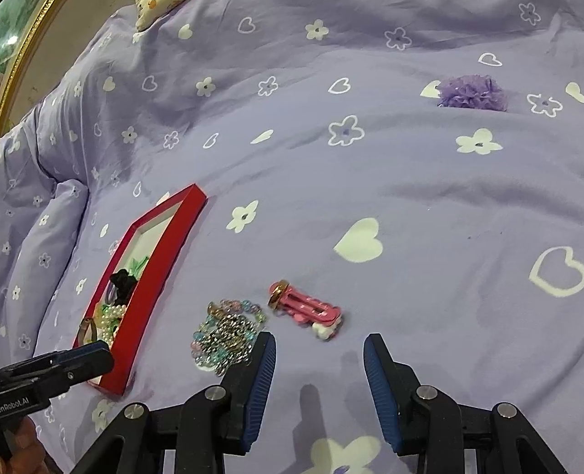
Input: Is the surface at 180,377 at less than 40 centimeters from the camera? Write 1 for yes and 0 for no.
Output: 1
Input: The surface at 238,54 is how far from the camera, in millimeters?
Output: 465 millimeters.
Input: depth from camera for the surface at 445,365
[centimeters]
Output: 11.1 centimeters.
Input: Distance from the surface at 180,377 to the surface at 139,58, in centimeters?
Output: 64.0 centimeters.
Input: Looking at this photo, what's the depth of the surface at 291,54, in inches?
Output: 17.2 inches.
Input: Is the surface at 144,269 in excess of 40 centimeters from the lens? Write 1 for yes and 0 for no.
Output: 0
